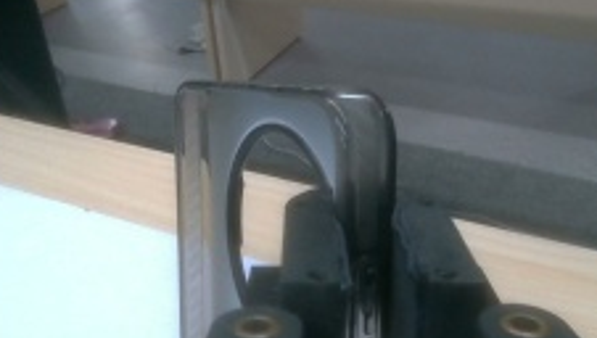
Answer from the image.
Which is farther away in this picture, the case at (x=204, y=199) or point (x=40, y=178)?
point (x=40, y=178)

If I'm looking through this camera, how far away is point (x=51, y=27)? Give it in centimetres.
245 cm

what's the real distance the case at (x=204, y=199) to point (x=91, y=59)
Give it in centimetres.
219 cm

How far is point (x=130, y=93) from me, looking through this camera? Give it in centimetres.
194 cm

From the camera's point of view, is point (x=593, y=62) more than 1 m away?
yes

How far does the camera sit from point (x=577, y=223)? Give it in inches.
54 in

